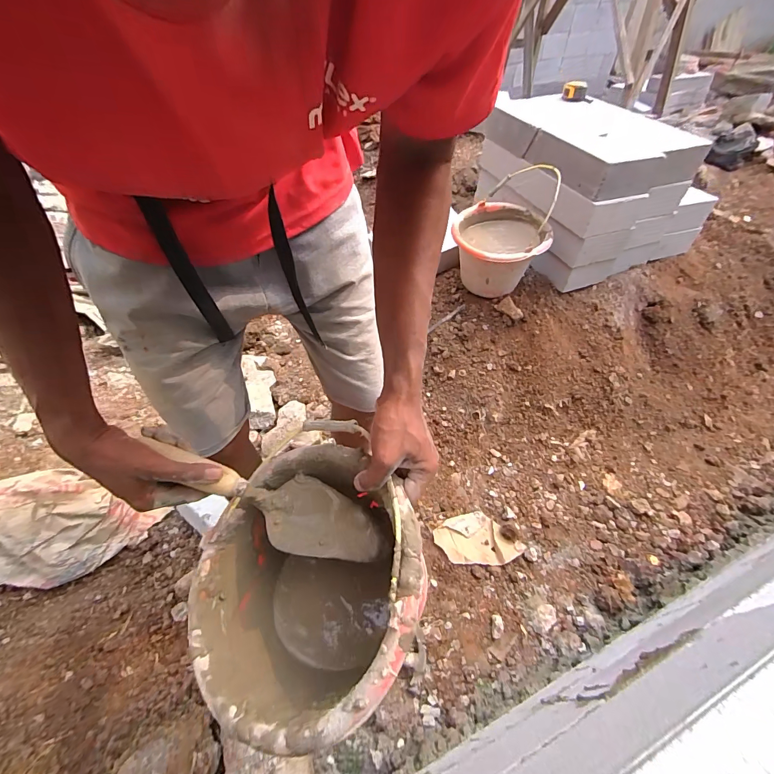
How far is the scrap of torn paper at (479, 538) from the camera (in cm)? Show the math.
Endpoints: (433, 542), (522, 542)
True size ≈ 23.5 cm
Size in the image = 522 - 433 = 89 px
Focal length ≈ 370 px
Depth = focal length * true size / size in the image = 370 * 23.5 / 89 = 97.7 cm
